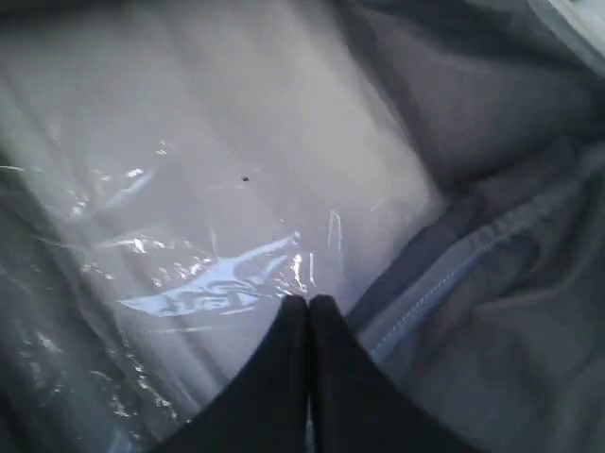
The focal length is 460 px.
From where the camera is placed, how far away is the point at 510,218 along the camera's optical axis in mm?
256

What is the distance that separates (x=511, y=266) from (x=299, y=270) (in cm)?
11.4

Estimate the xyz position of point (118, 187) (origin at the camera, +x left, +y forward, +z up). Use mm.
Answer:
(88, 226, 9)

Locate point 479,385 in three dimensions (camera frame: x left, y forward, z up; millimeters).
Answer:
(-90, 236, -91)

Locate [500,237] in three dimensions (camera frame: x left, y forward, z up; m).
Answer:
(-0.106, 0.249, -0.017)

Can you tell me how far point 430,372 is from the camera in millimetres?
225

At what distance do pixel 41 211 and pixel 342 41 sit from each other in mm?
225

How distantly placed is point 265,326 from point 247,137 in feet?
0.356

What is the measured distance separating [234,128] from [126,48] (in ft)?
0.233

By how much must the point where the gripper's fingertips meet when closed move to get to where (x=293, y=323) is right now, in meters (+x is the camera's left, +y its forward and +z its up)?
(0.003, -0.021, 0.007)

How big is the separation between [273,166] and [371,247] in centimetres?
7.4

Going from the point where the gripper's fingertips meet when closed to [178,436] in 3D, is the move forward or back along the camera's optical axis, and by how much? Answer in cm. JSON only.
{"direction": "back", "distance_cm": 5.7}

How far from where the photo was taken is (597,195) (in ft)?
0.851

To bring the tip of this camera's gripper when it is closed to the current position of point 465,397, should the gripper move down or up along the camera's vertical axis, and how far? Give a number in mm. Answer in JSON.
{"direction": "down", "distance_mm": 62}

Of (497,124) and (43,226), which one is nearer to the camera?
(43,226)

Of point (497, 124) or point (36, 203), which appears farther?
point (497, 124)

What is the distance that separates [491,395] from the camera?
237 millimetres

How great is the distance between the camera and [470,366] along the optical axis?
0.777 feet

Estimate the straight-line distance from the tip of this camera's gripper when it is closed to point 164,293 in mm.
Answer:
114

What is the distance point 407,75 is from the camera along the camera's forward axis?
31.7 cm

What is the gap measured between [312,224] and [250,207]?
38mm

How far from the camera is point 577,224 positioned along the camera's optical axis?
0.263 meters

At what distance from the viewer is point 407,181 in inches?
11.97

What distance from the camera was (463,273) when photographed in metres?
0.236
